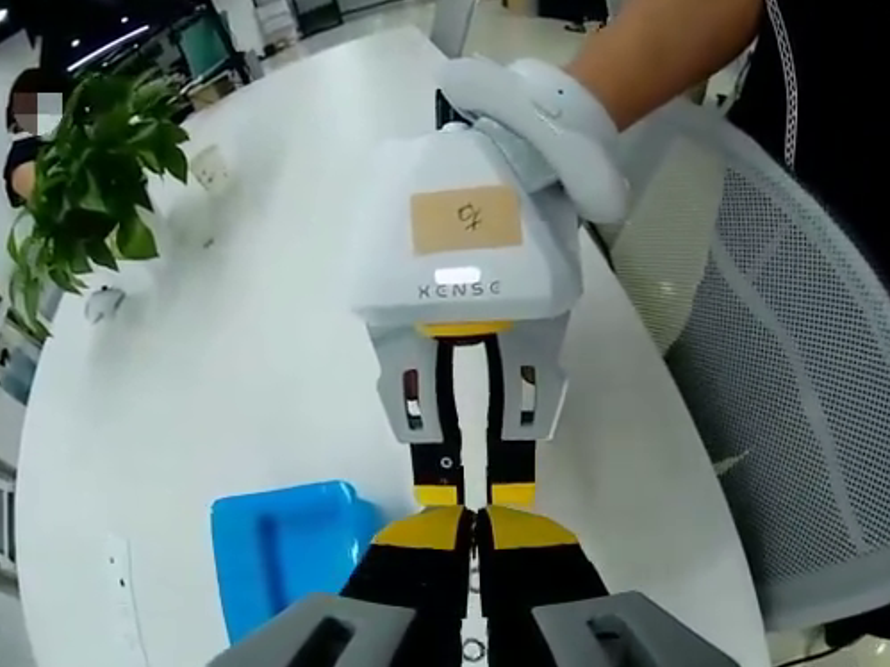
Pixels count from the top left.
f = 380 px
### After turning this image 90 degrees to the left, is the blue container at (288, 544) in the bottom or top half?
bottom

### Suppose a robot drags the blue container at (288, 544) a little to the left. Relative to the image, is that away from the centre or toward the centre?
away from the centre

